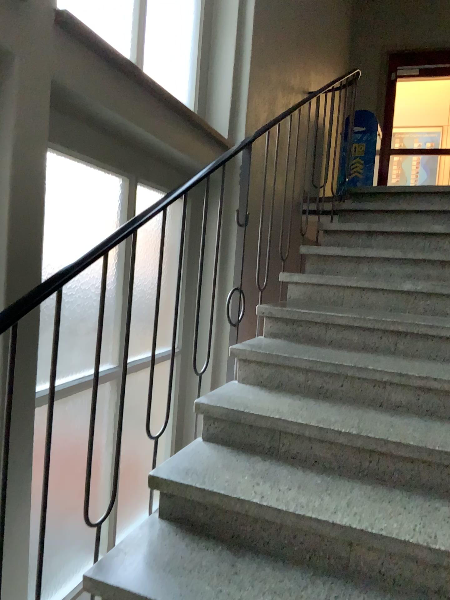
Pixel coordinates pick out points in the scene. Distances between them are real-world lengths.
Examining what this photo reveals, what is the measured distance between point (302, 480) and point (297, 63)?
3712 millimetres

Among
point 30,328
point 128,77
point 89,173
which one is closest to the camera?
point 30,328

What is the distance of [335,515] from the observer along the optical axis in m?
1.41

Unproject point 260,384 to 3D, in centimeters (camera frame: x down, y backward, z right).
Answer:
(39, -212, 15)

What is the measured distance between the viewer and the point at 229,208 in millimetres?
2777

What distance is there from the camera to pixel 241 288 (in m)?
2.41

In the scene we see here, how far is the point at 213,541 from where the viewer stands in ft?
4.98

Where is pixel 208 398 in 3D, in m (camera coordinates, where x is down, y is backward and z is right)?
(0.41, -1.94, -0.06)

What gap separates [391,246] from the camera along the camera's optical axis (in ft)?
9.46

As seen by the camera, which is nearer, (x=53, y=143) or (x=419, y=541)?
(x=419, y=541)

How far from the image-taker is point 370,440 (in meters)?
1.66

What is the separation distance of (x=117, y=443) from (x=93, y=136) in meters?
1.11

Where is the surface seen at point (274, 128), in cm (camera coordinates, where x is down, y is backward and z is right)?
(-84, -254, 26)

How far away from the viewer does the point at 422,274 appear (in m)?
2.59

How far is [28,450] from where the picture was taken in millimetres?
1201

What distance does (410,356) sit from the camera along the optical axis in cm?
212

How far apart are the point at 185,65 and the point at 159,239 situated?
1.42 m

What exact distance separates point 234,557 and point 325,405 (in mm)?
699

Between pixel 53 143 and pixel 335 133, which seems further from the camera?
pixel 335 133

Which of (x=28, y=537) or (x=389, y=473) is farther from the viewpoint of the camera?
(x=389, y=473)

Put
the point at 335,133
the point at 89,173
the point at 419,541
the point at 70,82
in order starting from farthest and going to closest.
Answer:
the point at 335,133
the point at 89,173
the point at 70,82
the point at 419,541

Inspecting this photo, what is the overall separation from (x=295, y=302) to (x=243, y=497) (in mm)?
1245

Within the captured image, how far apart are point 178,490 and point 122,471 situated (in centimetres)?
68
